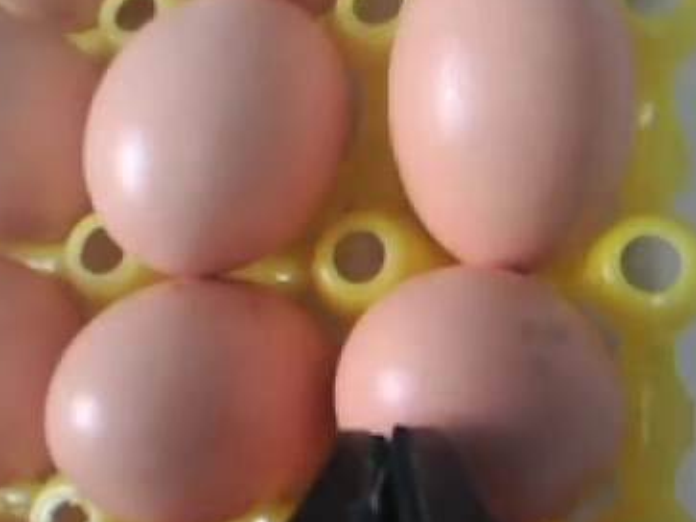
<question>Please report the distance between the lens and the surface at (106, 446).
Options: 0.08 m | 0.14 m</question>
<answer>0.14 m</answer>
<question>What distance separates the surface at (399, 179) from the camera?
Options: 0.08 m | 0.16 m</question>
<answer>0.16 m</answer>
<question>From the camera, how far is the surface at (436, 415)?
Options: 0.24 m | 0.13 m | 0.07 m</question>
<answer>0.13 m</answer>
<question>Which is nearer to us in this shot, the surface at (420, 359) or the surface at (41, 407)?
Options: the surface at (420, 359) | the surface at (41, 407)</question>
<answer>the surface at (420, 359)</answer>
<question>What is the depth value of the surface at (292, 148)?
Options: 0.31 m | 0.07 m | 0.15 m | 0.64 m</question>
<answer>0.15 m</answer>
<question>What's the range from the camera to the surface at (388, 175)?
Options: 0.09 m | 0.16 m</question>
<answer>0.16 m</answer>
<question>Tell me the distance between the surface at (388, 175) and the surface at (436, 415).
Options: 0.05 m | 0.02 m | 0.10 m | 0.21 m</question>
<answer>0.05 m</answer>
